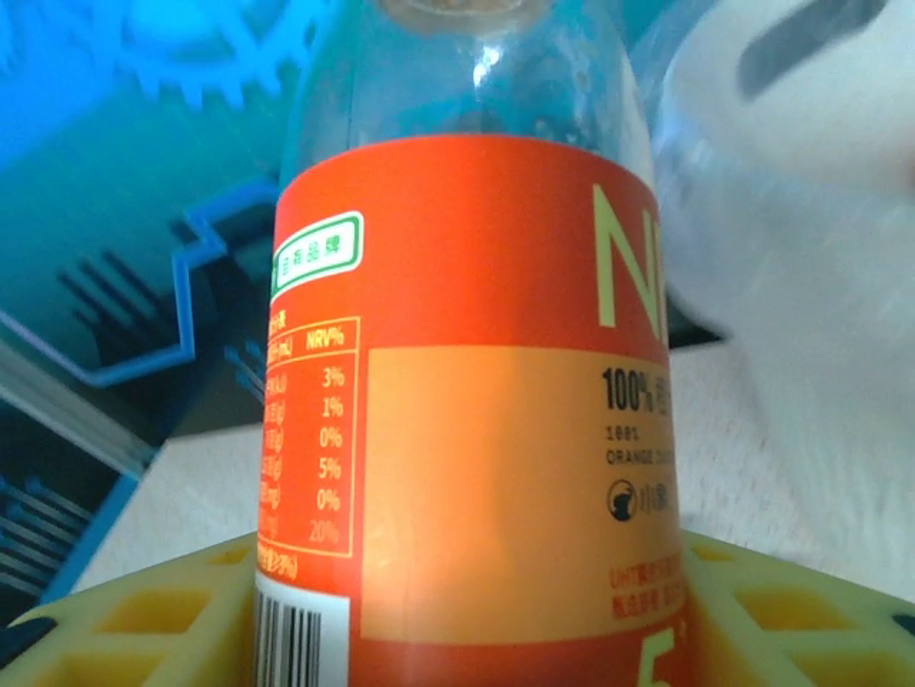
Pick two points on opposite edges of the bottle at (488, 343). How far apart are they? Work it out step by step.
Physical size ~ 5.3 cm
Edge pixels: (269, 343), (665, 343)
Size in the image = 665 - 269 = 396 px
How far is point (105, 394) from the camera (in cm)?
78.9
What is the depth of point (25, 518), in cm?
74.7
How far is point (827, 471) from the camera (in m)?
0.26
